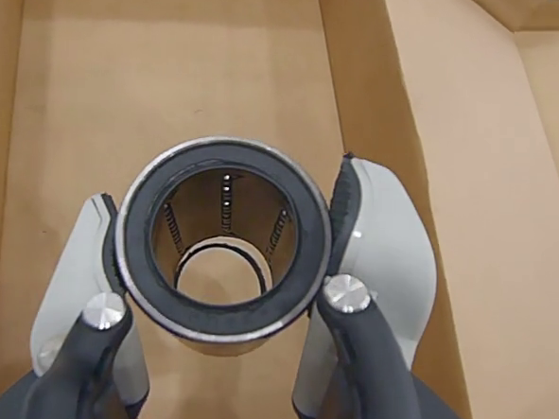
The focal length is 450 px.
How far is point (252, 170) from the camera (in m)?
0.11
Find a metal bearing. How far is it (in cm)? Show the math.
Pixel: (218, 319)
Opposite edges: (167, 331), (279, 152)
Size in the image = √((279 − 167)² + (331 − 152)²) = 211 px
Actual size ≈ 5.1 cm
Distance = focal length × actual size ÷ size in the image = 450 × 5.1 ÷ 211 = 10.9 cm
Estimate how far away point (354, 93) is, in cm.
28.3
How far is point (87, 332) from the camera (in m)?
0.08
